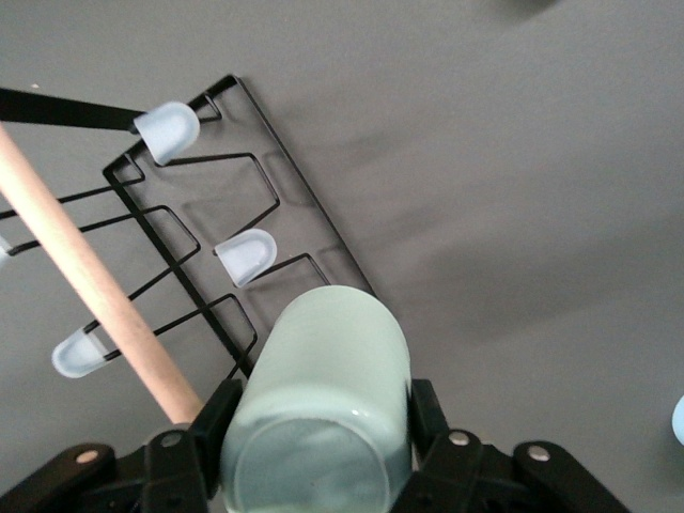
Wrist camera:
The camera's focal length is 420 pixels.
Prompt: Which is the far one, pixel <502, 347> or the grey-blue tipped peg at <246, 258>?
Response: Pixel <502, 347>

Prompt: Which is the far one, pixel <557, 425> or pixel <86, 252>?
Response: Pixel <557, 425>

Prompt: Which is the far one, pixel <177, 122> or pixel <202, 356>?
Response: Pixel <202, 356>

